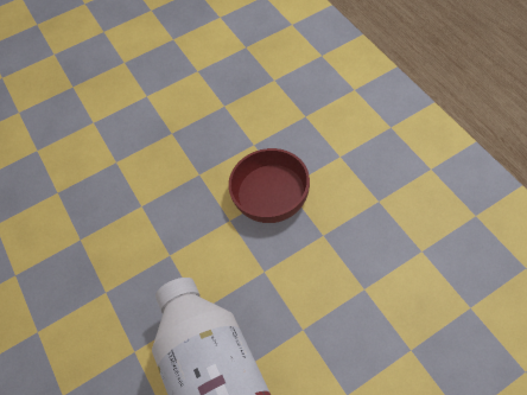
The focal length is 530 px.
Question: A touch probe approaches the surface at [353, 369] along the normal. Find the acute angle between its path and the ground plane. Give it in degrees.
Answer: 90

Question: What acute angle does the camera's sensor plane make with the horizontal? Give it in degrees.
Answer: 32

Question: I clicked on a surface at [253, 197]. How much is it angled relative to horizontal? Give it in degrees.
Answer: 0

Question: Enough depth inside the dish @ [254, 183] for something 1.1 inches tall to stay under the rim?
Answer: Nope

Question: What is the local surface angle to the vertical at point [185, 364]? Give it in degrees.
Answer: 73

